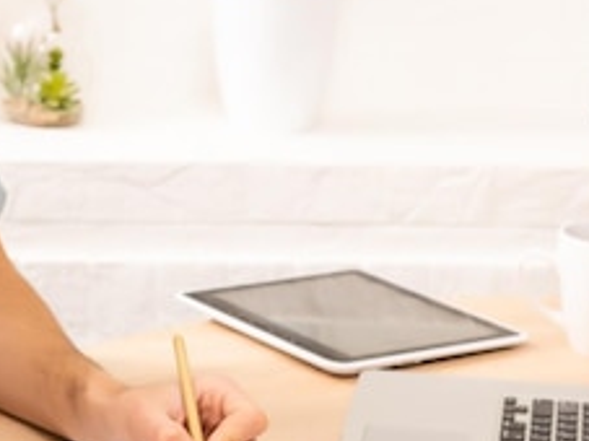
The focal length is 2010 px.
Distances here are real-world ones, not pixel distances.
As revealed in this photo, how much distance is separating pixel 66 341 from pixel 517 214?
1.09 meters

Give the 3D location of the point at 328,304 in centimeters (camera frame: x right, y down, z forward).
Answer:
(3, 8, 198)

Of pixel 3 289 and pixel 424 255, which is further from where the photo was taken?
pixel 424 255

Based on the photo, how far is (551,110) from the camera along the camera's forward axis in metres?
2.97

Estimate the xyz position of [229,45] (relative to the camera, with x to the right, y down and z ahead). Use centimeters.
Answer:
(-9, -24, 276)

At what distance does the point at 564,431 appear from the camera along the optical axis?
5.47ft

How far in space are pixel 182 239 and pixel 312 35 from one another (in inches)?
13.1

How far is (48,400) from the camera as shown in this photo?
65.3 inches

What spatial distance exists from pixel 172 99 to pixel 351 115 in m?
0.26

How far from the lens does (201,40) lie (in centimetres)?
290

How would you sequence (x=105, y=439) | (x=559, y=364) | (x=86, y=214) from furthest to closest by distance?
(x=86, y=214), (x=559, y=364), (x=105, y=439)

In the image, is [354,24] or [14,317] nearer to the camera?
[14,317]

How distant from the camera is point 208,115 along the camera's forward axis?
2876 mm

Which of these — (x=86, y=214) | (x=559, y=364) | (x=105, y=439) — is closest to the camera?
(x=105, y=439)

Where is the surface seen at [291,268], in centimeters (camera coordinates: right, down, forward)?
(0, 6, 267)

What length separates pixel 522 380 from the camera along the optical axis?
181 centimetres

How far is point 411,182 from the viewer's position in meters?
2.69

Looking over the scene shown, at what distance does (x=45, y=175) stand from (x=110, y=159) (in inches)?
3.4

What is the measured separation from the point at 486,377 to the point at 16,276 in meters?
0.44

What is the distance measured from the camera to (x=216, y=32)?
9.13 feet

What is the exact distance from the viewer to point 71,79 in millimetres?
2774

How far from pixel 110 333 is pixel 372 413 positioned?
1.02 m
